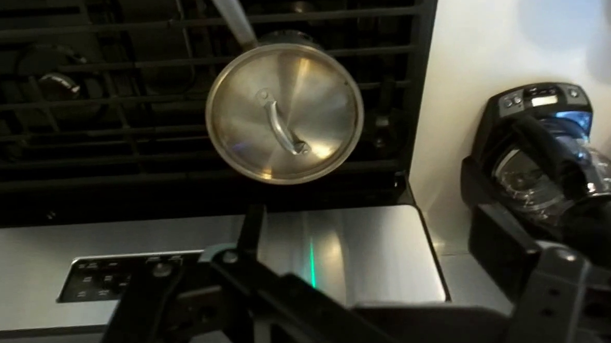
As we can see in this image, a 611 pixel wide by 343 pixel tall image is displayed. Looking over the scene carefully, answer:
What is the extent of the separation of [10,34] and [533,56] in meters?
0.722

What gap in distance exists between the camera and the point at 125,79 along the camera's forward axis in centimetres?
54.2

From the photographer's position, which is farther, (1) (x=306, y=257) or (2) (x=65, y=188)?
(2) (x=65, y=188)

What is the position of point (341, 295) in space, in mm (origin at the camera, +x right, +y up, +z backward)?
(46, -159, -488)

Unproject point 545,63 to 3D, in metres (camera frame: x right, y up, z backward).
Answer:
(0.350, 0.158, -0.565)

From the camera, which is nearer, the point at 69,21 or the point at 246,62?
the point at 246,62

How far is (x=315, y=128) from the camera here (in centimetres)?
47.9

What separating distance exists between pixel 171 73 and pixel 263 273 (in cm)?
50.0

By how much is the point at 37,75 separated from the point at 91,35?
0.108 metres

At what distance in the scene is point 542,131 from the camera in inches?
21.05

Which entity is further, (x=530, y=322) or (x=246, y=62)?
(x=246, y=62)

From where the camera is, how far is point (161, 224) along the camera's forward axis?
56.4cm

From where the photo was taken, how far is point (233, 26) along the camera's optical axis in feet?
1.300

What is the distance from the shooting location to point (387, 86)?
0.548m

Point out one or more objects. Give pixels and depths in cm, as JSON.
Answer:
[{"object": "lidded steel pot", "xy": [316, 105], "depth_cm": 46.2}, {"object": "black coffee maker", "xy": [539, 162], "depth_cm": 53.0}, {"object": "control panel", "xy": [101, 278], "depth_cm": 51.1}]

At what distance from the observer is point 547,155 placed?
0.515 m

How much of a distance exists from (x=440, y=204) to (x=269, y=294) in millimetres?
686

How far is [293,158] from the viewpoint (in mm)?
499
